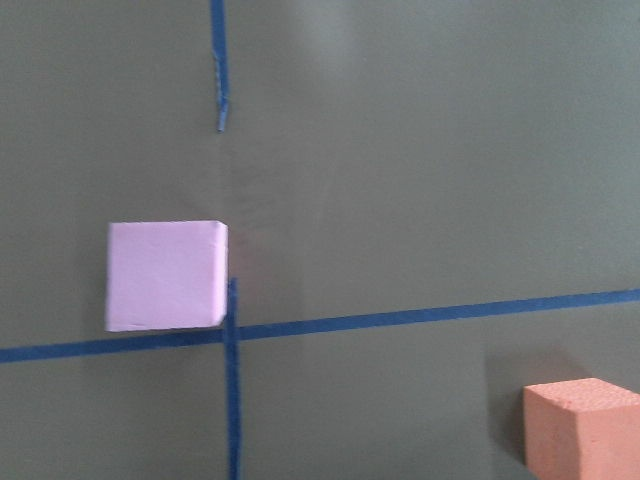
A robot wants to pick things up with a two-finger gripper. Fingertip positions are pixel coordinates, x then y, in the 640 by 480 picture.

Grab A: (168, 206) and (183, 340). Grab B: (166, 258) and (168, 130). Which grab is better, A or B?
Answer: A

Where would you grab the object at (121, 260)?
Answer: [[106, 276], [242, 270]]

